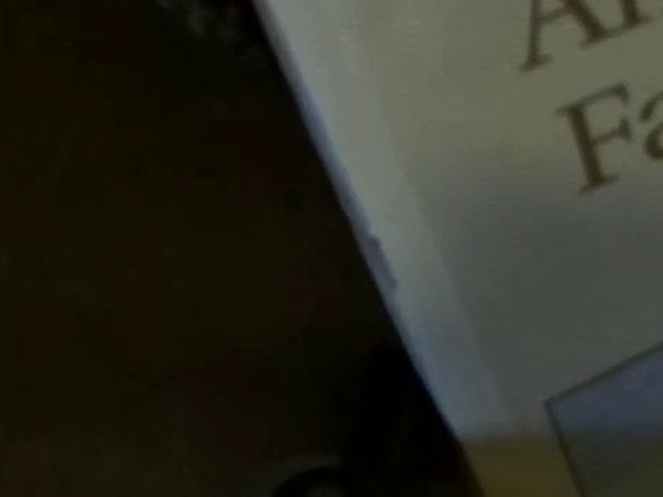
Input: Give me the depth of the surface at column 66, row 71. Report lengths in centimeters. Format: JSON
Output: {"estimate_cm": 13.7}
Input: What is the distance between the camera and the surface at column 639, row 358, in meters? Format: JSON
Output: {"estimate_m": 0.124}
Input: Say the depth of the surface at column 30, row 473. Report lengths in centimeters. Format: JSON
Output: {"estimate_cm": 14.5}
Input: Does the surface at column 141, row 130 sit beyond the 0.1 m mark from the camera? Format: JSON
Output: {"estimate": true}
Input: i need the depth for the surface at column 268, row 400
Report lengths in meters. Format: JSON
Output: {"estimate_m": 0.151}
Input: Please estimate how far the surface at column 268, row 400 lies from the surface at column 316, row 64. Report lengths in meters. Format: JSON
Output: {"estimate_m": 0.062}
